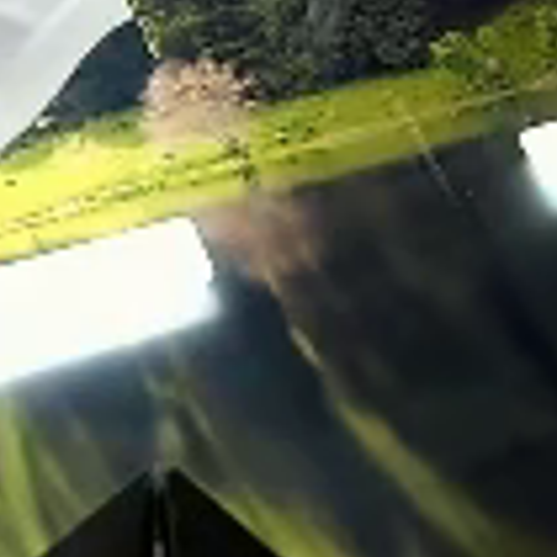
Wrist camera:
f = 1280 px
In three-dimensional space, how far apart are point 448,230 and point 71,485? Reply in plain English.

Point 71,485 lies at a distance from point 448,230 of about 24.4 centimeters.

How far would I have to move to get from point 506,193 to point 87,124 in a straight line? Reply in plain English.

In the real scene, point 506,193 and point 87,124 are separated by 22.3 centimeters, point to point.

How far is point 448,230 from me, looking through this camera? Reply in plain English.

The camera is separated from point 448,230 by 65.9 centimeters.

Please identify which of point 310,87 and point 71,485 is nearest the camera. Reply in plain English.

Depth-wise, of point 310,87 and point 71,485, the nearer is point 71,485.

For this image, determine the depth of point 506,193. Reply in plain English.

The camera's distance to point 506,193 comes out to 68.3 centimeters.

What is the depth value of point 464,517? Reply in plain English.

Relative to the camera, point 464,517 sits at a depth of 58.3 centimeters.

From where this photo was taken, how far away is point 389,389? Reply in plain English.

From the viewpoint of this photo, point 389,389 is 60.2 centimeters away.

